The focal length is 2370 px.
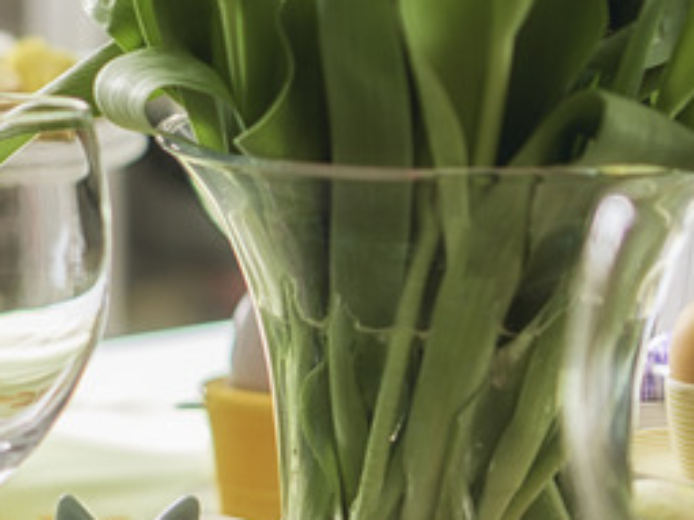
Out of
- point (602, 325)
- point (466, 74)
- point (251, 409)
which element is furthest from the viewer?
point (251, 409)

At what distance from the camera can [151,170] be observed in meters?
3.23

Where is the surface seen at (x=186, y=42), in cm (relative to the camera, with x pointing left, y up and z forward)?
(5, 7, 72)

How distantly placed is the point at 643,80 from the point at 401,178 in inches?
4.4

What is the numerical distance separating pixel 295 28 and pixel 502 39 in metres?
0.09

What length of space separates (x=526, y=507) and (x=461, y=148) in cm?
12

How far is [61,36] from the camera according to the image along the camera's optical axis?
304 centimetres

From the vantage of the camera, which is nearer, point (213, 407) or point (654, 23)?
point (654, 23)

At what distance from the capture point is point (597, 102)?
0.65m

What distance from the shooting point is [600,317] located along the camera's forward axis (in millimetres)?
532

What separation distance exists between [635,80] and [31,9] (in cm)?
250

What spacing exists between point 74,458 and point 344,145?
500 mm

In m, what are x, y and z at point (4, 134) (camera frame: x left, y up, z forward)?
(0.09, 0.03, 0.61)

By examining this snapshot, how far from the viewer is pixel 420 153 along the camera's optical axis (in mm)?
669

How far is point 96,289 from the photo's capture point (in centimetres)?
62

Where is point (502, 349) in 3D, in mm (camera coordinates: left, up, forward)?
(-44, -25, 677)

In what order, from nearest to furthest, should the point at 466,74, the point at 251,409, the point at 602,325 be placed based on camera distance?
the point at 602,325
the point at 466,74
the point at 251,409

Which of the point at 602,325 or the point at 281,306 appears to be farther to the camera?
the point at 281,306

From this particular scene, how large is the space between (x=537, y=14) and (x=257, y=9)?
0.26 ft

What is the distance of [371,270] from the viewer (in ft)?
2.18

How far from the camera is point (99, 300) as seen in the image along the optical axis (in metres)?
0.62

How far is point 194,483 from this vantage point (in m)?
1.08

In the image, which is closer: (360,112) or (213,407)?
(360,112)
